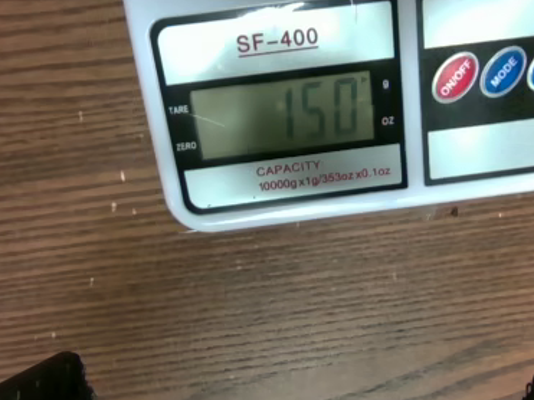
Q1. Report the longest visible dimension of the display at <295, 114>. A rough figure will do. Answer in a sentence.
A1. It measures roughly 51 mm.

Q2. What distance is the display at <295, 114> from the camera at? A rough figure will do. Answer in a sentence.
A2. I'd say 135 mm.

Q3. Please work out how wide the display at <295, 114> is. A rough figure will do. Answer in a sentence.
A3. I'd put it at 19 mm.

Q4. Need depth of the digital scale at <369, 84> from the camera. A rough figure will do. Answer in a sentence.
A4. The digital scale at <369, 84> sits about 134 mm away.

